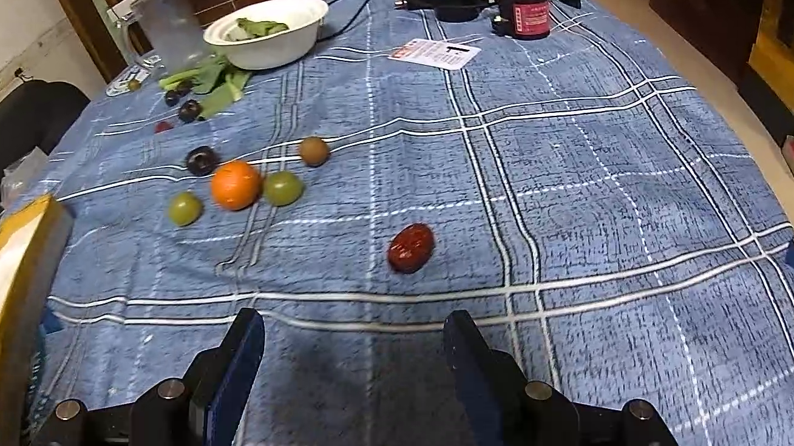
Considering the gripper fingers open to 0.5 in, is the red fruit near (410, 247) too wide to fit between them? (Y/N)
Y.
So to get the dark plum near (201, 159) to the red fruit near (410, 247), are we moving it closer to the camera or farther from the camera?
Closer.
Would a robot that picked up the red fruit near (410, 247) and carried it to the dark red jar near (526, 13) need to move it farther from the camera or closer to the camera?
Farther.
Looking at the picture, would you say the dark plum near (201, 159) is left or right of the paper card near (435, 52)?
Left.
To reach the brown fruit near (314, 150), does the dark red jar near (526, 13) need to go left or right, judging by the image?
Left.
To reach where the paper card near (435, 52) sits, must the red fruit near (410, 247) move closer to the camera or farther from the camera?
Farther.
